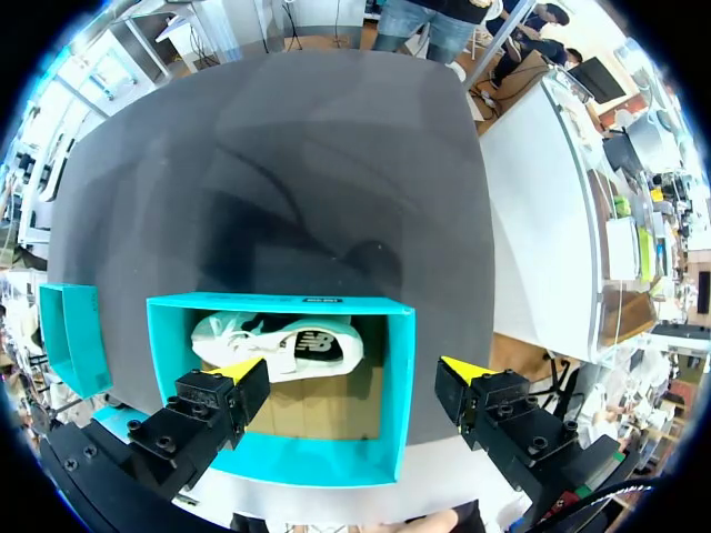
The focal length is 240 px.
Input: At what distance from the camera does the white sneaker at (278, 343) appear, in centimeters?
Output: It's roughly 28.9 cm from the lens.
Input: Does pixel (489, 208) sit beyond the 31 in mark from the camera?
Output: No
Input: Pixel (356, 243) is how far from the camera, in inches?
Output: Its depth is about 15.9 in.
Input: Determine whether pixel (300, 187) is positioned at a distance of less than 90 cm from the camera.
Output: Yes
